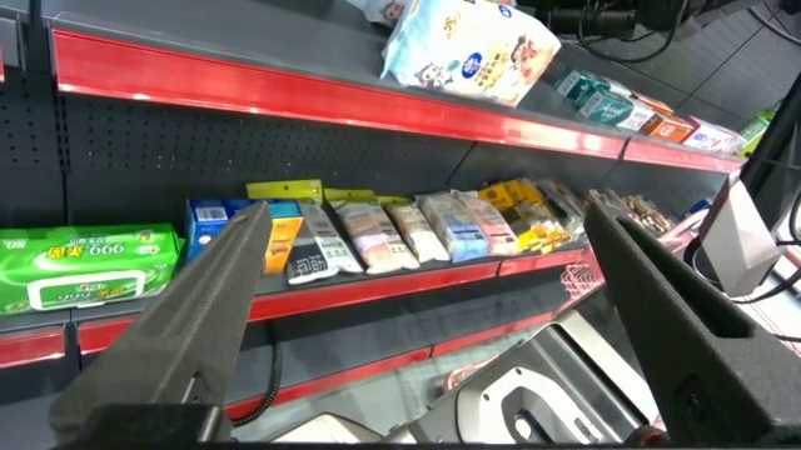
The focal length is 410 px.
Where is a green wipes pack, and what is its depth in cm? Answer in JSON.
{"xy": [70, 266], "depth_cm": 51.5}
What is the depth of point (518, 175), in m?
1.28
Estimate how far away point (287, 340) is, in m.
1.10
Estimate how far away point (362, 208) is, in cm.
90.9
